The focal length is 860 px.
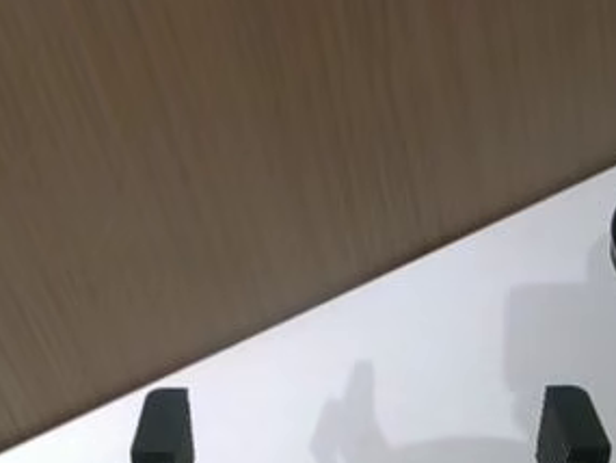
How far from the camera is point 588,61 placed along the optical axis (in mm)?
456

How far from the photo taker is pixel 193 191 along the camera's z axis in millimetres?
387

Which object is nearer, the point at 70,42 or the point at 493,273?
the point at 70,42

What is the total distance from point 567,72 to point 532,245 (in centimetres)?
9.6

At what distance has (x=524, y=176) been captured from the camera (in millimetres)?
466

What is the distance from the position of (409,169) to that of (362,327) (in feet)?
0.276

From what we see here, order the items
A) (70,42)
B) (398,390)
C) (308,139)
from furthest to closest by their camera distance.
(308,139)
(398,390)
(70,42)

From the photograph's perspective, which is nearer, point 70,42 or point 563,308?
point 70,42

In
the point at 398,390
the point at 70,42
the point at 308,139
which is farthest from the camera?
the point at 308,139

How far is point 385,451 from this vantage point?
34.1 cm

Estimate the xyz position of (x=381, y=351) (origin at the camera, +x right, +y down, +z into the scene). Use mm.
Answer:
(34, 56, 395)

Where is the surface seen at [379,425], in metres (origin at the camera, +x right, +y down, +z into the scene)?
(0.030, 0.081, 0.354)

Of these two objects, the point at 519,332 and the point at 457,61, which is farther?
the point at 457,61

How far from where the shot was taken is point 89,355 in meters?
0.394

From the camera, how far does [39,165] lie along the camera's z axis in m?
0.353

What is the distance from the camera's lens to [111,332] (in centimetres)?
39.5

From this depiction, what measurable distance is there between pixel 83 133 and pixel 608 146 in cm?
29.5

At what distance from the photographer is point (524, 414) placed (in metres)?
0.339

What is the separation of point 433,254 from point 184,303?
13.5 cm

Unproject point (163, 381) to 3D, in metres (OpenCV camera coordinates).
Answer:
(-0.070, 0.072, 0.413)

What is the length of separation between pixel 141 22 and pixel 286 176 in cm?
9.9

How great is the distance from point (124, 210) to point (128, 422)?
0.324 ft

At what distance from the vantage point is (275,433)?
1.196 ft
